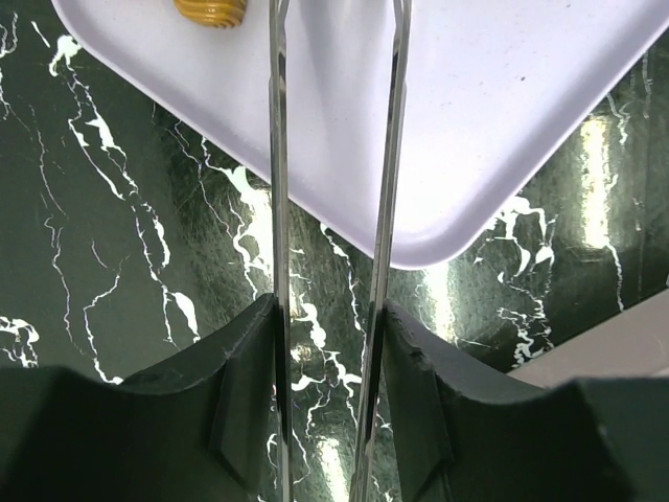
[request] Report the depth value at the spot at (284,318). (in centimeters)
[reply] The camera is 14.5 centimeters from the spot at (284,318).
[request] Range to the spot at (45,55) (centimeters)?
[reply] 18.8 centimeters or so.
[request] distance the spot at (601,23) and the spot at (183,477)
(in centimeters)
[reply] Approximately 21.9 centimeters.
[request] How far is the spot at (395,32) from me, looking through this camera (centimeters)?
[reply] It's about 17.6 centimeters away.
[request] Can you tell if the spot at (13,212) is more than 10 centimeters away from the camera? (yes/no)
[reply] yes
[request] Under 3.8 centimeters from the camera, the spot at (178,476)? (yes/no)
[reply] no
